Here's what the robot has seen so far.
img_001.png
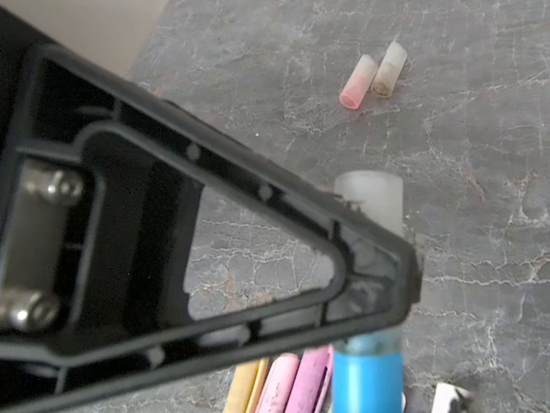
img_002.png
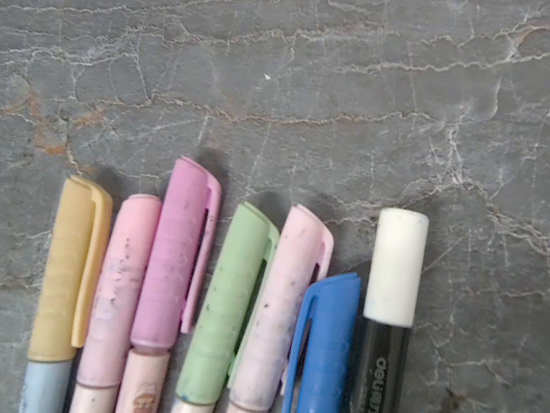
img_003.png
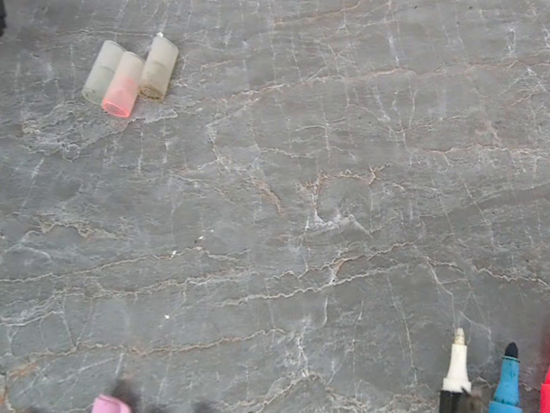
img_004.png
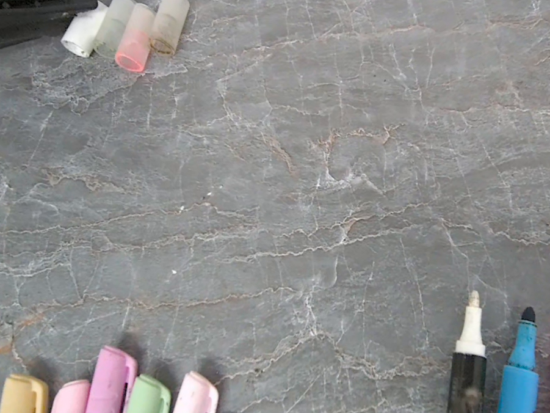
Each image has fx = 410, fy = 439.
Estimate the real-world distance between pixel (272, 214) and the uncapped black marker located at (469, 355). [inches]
4.6
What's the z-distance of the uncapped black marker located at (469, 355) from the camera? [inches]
6.3
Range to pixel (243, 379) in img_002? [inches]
5.1
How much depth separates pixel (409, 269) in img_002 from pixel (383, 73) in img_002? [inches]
1.1
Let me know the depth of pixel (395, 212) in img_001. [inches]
3.6
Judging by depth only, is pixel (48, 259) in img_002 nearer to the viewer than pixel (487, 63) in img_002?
No
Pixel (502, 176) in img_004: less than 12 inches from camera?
Yes
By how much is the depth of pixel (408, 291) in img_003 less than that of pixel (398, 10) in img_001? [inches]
4.6
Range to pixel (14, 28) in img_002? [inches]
8.1
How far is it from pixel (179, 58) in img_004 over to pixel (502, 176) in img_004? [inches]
7.9
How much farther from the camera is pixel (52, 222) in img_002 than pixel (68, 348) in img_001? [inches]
3.6
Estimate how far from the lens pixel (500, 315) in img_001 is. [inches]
7.2
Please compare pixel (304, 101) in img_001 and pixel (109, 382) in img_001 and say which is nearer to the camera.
pixel (109, 382) in img_001
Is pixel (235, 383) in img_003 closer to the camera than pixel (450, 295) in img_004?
No
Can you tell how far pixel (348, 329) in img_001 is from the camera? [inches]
3.2
